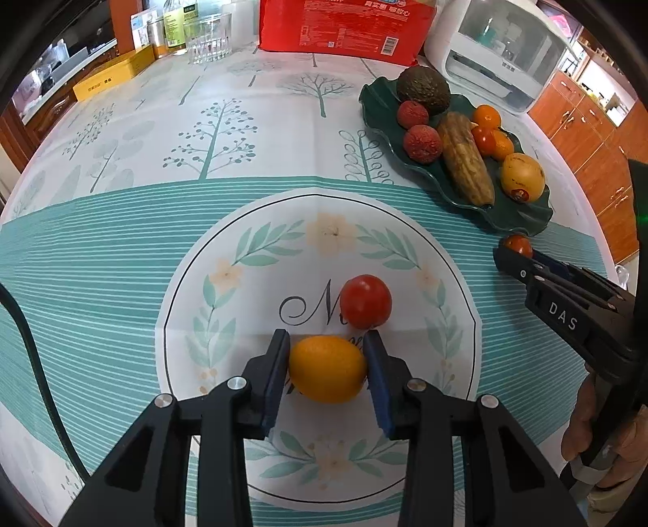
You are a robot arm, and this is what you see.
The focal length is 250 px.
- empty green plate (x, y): no empty green plate in this image
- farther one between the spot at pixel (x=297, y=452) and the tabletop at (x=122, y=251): the tabletop at (x=122, y=251)
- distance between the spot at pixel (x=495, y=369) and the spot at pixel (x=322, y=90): 32 centimeters
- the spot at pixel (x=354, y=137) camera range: 20 centimeters
